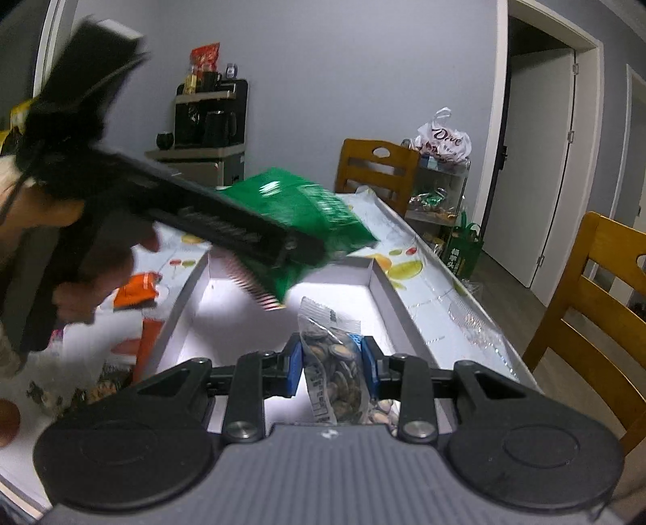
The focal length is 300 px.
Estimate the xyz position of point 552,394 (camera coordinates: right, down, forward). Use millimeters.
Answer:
(1067, 597, 1049)

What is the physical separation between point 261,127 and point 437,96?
92.9 centimetres

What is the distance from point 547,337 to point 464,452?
2.340 feet

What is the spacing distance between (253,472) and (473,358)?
23.4 cm

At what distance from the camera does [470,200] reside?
1.548 m

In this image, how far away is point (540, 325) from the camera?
57.0cm

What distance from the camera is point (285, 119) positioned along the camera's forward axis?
1382 mm

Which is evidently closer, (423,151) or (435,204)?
(423,151)

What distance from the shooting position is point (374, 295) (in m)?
0.325

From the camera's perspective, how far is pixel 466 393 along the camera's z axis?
69 mm

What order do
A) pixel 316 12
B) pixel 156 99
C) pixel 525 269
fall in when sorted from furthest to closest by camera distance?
pixel 525 269 → pixel 156 99 → pixel 316 12

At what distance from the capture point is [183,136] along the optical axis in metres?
1.304

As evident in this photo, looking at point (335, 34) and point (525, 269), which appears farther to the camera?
point (525, 269)

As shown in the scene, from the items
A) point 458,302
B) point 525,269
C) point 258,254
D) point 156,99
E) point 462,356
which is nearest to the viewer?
point 258,254

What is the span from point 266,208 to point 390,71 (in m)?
1.480

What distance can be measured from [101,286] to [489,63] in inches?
72.98

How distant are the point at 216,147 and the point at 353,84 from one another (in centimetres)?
73.8

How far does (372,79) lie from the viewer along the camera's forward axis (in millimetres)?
1280

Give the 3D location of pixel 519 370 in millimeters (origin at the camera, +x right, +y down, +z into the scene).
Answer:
(148, 79, 190)

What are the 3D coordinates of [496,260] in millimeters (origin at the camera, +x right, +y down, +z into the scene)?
(1596, -86, 2570)

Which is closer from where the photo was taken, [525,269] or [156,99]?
[156,99]

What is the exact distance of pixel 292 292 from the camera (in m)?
0.324

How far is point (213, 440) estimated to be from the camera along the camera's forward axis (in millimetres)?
51
